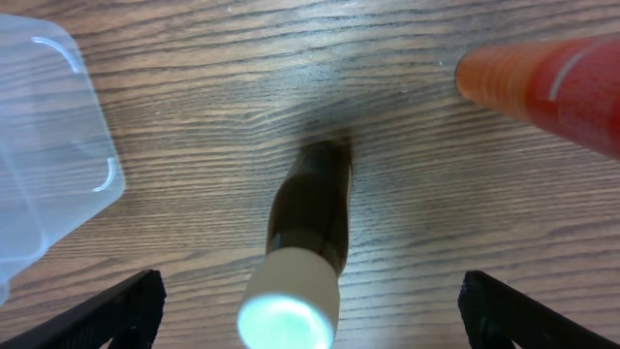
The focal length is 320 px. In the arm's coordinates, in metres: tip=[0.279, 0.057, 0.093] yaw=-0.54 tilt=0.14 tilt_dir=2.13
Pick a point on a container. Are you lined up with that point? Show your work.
Container: pixel (59, 136)
Going straight down, the gripper lands at: (306, 288)
Error right in the picture: about -0.177 m
Error up in the picture: about 0.015 m
Picture right, in the arm's axes = (cos(yaw), sin(yaw)) = (cos(-0.54), sin(-0.54)) = (0.858, -0.514)
Picture up, in the arm's axes = (-sin(yaw), cos(yaw)) = (0.514, 0.858)
Move = error right * picture right + error up * picture up = -0.177 * (0.858, -0.514) + 0.015 * (0.514, 0.858) = (-0.144, 0.104) m
New position = tip + move = (0.279, 0.057) + (-0.144, 0.104) = (0.135, 0.161) m
Distance to move = sqrt((-0.144)^2 + 0.104^2) = 0.178 m
Lined up (within 0.02 m)? 0.178 >= 0.02, so no
